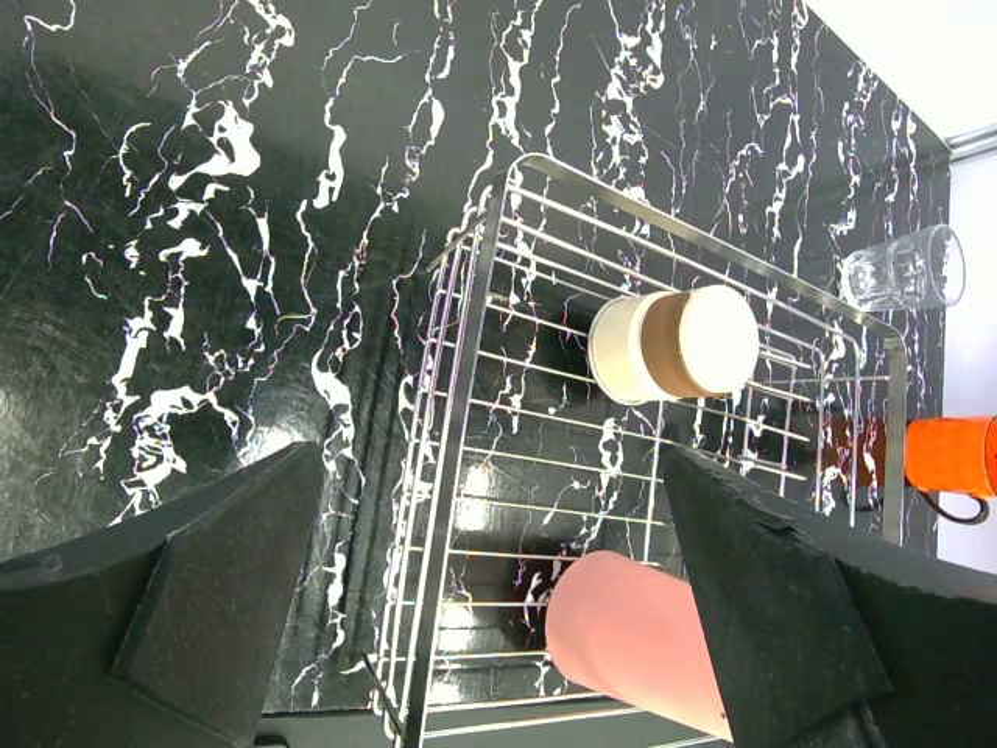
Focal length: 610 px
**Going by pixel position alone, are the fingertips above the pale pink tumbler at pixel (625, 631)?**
Yes.

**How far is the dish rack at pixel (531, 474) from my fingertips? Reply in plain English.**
That's about 27.5 cm.

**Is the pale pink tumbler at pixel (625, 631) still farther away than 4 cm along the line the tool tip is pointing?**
No

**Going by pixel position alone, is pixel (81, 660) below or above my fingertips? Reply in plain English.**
In the photo, pixel (81, 660) is below the fingertips.

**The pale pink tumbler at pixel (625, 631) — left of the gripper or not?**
No

